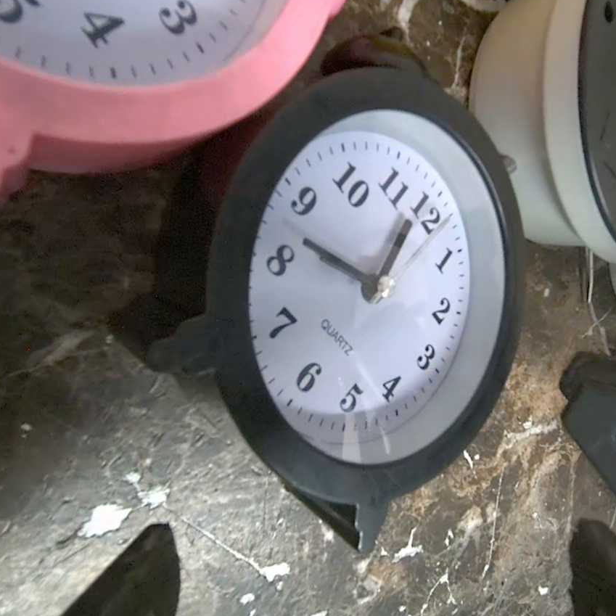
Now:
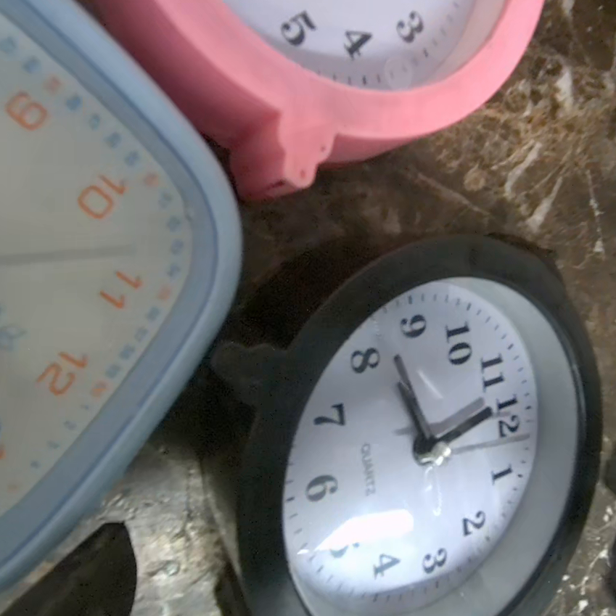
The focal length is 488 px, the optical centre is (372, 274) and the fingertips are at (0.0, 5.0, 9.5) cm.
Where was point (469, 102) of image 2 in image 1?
[233, 110]
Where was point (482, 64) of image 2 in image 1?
[251, 67]
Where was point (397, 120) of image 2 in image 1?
[131, 123]
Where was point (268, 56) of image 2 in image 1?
out of view
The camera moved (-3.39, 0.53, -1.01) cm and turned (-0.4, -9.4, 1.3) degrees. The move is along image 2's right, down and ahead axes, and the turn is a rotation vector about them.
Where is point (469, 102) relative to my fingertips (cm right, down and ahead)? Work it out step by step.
In image 1: (233, 110)
Lens distortion: small
Without the rotation = (233, 110) rotated by (0.4, 9.4, -1.3) degrees = (313, 114)
Disparity in x = 313 - 469 = -156 px
Pixels from centre = 313 - 372 = -59 px
Depth = (focal length × move right - pixels from centre × move ahead) / disparity = (488 × (-3.39) - (-59) × (-1.01)) / (-156) = (-1654.32 - 59.59) / (-156) = -1713.91 / (-156) = 11.0 cm
Right of the camera ≈ 2.2 cm
Down from the camera ≈ -3.6 cm
Offset = (right, down, depth) - fingertips = (2.2, -3.6, 11.0) - (0.0, 5.0, 9.5) = (2.2, -8.6, 1.5) cm
Between the fingers? no
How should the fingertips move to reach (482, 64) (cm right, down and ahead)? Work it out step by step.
In image 1: (251, 67)
Lens distortion: small
Without the rotation = (251, 67) rotated by (0.4, 9.4, -1.3) degrees = (329, 70)
Disparity in x = 329 - 482 = -153 px
Pixels from centre = 329 - 372 = -43 px
Depth = (focal length × move right - pixels from centre × move ahead) / disparity = (488 × (-3.39) - (-43) × (-1.01)) / (-153) = (-1654.32 - 43.43) / (-153) = -1697.75 / (-153) = 11.1 cm
Right of the camera ≈ 2.5 cm
Down from the camera ≈ -4.4 cm
Offset = (right, down, depth) - fingertips = (2.5, -4.4, 11.1) - (0.0, 5.0, 9.5) = (2.5, -9.4, 1.6) cm
Between the fingers? no
